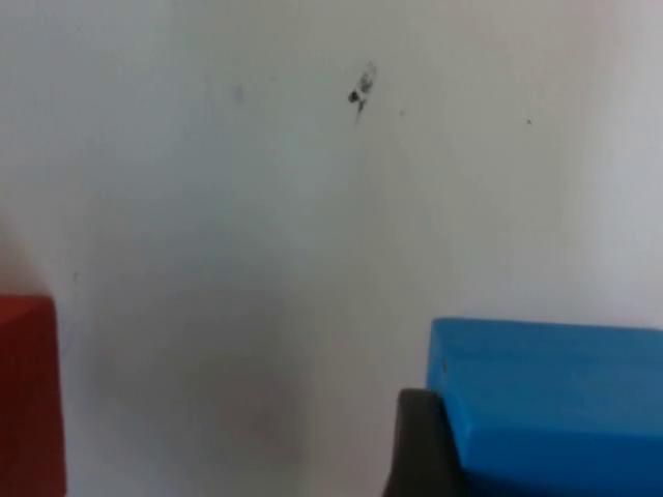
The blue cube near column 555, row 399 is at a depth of 9.9 cm.
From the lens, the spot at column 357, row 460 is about 14.8 cm away.
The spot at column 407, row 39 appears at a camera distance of 13.0 cm.
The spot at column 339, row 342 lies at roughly 14.3 cm from the camera.
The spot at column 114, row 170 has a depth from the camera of 13.9 cm.
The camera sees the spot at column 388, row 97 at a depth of 13.3 cm.
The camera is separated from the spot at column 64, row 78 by 13.6 cm.
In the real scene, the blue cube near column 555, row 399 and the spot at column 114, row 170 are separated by 10.1 cm, point to point.
